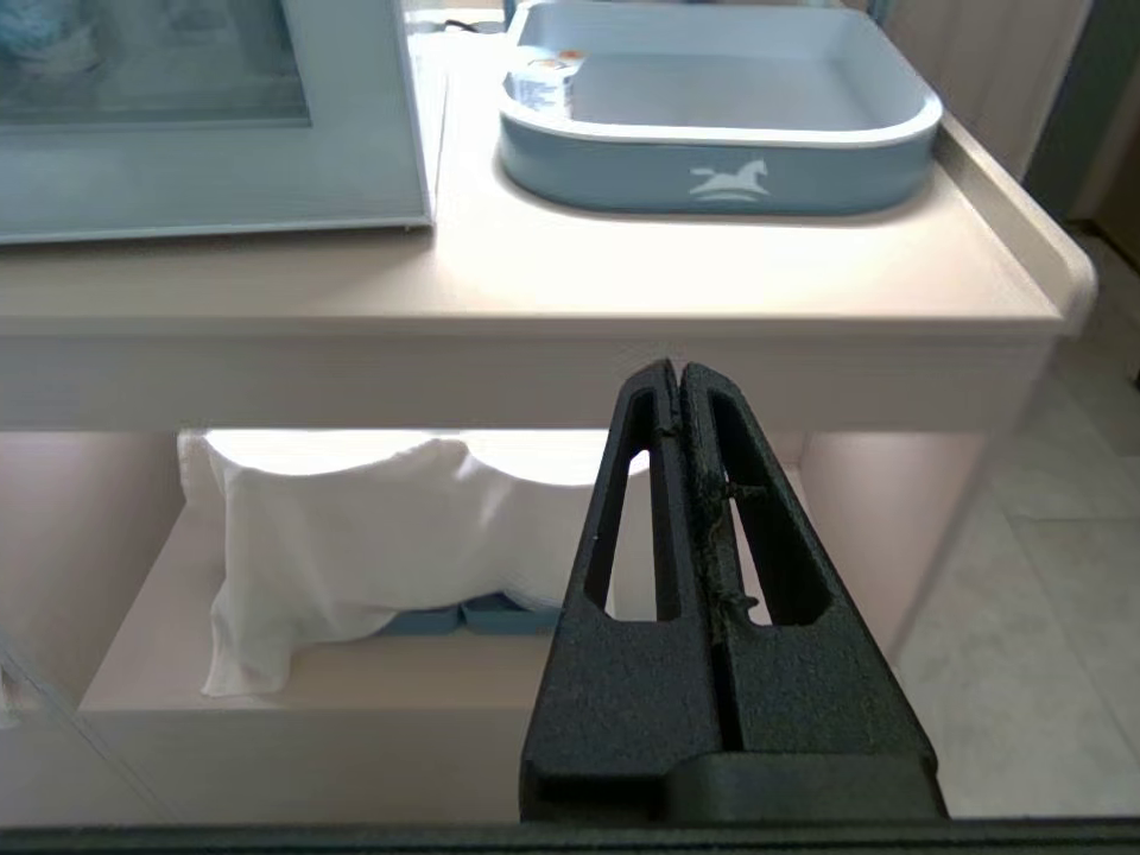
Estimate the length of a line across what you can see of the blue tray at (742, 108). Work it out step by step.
True size ≈ 31.6 cm
Edges: (500, 104), (941, 112)
Size in the image = √((941 - 500)² + (112 - 104)²) = 441 px
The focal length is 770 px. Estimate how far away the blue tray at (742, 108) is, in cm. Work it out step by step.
Distance = focal length × true size / size in the image = 770 × 31.6 / 441 = 55.2 cm
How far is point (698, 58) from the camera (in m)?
0.779
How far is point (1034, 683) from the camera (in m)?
1.277
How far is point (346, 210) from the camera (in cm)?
48.6
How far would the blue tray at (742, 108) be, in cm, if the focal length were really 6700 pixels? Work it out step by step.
Distance = focal length × true size / size in the image = 6700 × 31.6 / 441 = 480.1 cm
